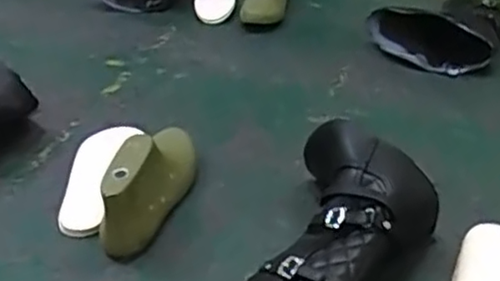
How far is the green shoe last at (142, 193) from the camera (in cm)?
65.0
